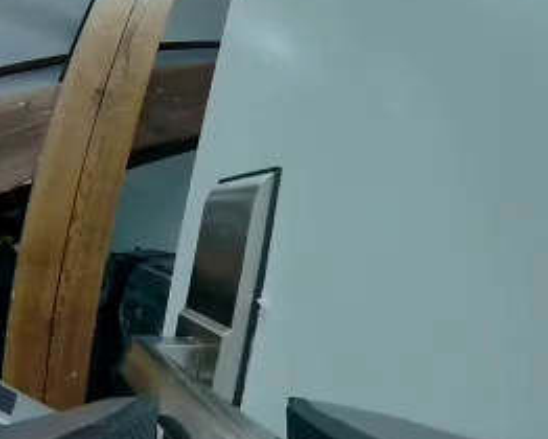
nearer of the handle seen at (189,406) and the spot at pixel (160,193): The handle seen at (189,406).
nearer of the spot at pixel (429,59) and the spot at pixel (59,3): The spot at pixel (429,59).
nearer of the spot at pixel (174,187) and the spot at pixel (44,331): The spot at pixel (44,331).
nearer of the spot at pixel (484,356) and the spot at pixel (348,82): The spot at pixel (484,356).
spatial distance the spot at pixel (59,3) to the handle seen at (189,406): 276.8 centimeters.
